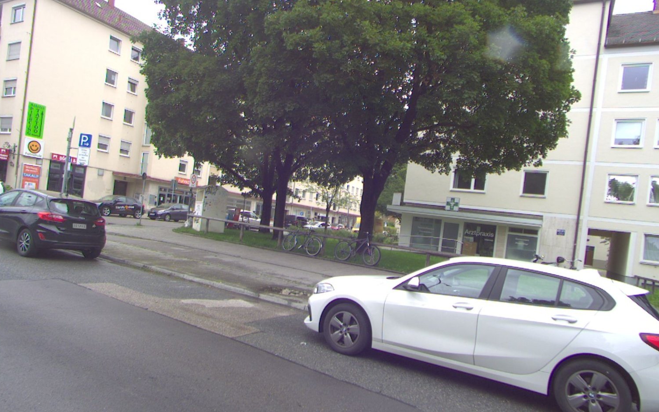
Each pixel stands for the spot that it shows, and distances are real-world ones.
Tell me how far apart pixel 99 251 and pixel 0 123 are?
102 feet

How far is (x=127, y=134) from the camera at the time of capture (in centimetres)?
3862

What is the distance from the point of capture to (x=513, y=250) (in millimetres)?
26070

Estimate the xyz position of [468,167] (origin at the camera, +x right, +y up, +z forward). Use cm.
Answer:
(582, 154, 1838)

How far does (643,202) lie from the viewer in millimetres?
23351

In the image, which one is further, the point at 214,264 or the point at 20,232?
the point at 214,264

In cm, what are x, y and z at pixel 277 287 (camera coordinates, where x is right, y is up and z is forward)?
(-115, -171, 932)

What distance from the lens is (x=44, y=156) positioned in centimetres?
3250

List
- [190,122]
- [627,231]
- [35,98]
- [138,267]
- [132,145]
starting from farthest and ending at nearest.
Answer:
[132,145] → [35,98] → [627,231] → [190,122] → [138,267]

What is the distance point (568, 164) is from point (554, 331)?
2396cm

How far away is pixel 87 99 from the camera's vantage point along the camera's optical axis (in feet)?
115

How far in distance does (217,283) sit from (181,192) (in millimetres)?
35773

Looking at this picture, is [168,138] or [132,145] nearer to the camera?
[168,138]

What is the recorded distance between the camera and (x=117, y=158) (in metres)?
37.9

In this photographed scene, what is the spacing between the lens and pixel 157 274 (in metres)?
9.80

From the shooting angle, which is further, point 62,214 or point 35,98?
point 35,98

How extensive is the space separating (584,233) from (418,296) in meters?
23.4

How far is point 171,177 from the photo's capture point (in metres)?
41.1

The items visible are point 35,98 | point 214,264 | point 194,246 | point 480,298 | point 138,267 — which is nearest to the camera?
point 480,298

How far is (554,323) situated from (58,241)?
9616 mm

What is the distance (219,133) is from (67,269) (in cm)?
1205

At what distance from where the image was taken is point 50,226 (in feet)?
30.3

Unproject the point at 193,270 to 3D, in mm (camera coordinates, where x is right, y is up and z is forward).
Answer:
(-3245, -1477, 10119)
